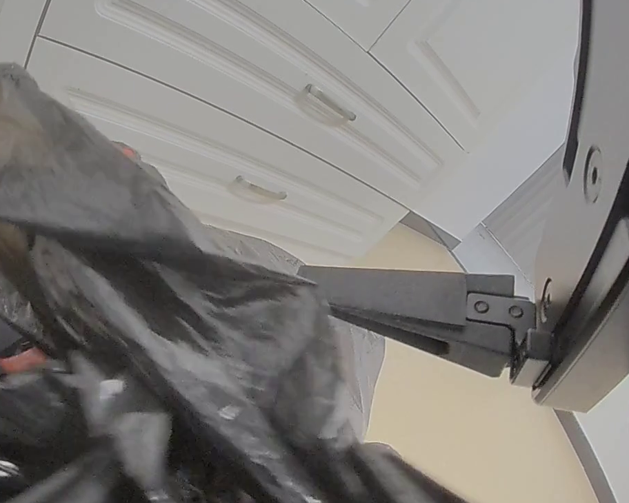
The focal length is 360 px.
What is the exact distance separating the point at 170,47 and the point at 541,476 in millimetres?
1583

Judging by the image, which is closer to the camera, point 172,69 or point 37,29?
point 37,29

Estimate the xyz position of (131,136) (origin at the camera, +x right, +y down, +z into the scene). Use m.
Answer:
(-0.249, -0.165, 0.442)

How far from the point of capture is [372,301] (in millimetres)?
112

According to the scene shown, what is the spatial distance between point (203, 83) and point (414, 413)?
0.798 meters

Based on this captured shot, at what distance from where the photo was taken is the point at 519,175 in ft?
7.030

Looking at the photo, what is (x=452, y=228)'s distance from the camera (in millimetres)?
2300

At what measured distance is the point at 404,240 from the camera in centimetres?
180.4

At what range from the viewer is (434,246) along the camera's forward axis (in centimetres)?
221.8

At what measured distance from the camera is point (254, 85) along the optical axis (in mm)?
466

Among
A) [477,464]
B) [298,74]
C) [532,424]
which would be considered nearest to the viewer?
[298,74]

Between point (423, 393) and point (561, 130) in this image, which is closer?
point (423, 393)

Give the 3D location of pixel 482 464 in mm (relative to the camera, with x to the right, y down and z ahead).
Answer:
(478, 562, 850)

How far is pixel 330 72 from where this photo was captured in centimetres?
50.1

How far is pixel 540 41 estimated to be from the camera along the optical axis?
611mm

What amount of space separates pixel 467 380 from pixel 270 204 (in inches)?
37.15

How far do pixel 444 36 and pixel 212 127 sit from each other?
0.403m

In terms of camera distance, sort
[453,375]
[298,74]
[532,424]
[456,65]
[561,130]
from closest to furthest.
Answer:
[298,74]
[456,65]
[453,375]
[532,424]
[561,130]

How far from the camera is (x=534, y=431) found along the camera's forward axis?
1.279 metres

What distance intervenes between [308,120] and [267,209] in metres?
0.195

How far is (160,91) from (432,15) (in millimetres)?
422

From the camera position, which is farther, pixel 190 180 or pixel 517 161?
pixel 517 161

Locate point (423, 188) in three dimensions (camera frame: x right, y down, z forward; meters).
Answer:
(0.254, -0.145, 0.820)
